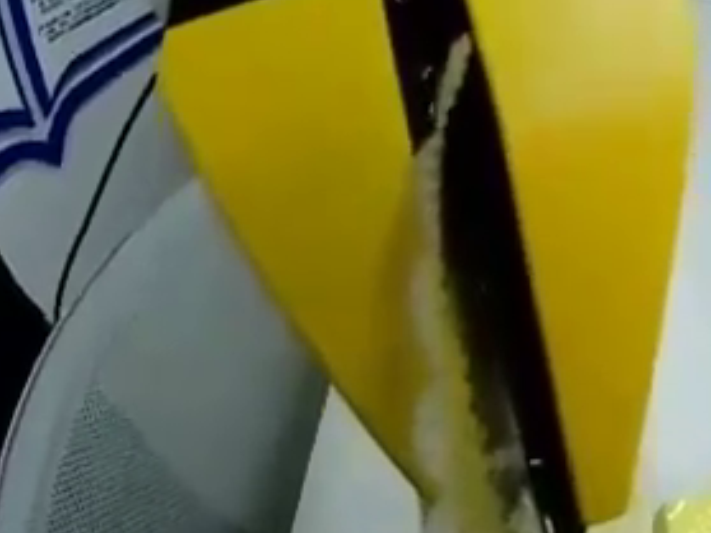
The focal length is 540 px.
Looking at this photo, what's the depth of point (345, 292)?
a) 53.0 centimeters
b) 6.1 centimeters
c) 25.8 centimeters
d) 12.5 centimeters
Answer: b
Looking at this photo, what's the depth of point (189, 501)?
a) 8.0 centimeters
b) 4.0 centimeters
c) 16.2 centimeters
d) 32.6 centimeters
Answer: d
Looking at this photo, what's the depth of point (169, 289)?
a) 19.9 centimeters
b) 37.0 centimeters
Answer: b
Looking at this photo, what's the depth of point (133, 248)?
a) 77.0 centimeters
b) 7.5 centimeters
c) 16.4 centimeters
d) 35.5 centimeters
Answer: d
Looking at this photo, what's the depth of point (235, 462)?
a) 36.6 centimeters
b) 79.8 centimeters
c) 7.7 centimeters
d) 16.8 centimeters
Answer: a
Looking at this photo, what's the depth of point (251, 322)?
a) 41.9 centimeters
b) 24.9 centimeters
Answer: a
